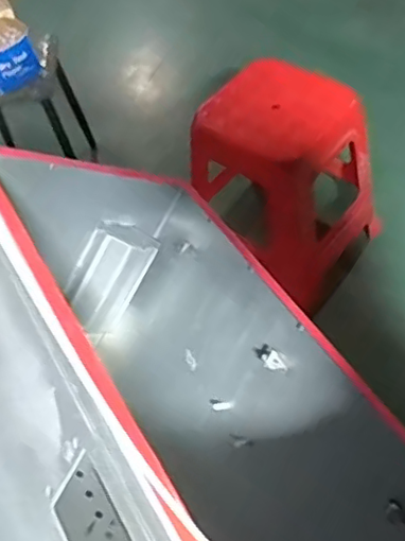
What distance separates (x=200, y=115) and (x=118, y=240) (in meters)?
0.693

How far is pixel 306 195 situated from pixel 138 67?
3.736 ft

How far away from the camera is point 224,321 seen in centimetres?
78.9

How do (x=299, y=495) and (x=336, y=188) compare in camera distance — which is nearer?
(x=299, y=495)

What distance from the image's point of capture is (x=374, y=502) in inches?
25.39

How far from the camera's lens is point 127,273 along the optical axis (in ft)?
2.741

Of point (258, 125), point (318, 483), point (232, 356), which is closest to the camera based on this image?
point (318, 483)

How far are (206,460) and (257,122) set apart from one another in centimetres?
84.1

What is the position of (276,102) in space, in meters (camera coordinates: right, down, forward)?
(0.163, -0.371, 1.408)

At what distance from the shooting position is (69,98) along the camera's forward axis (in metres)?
1.907

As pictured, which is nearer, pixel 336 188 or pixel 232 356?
pixel 232 356

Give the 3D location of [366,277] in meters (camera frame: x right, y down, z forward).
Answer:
(0.417, 0.017, 1.642)

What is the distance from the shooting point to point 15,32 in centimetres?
160.9

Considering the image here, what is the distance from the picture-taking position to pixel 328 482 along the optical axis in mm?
680

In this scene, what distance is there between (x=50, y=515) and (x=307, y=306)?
116.0 centimetres

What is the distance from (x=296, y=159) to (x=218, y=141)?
0.601 ft

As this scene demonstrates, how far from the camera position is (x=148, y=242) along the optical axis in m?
0.831

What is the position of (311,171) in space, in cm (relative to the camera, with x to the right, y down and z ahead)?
(23.3, -21.2, 136.9)

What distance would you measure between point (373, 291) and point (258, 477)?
0.979 m

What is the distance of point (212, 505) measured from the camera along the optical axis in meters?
0.749

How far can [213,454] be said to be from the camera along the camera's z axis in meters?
0.766

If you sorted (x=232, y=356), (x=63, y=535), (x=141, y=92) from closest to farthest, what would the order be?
(x=63, y=535) → (x=232, y=356) → (x=141, y=92)

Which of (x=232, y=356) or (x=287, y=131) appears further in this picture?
(x=287, y=131)
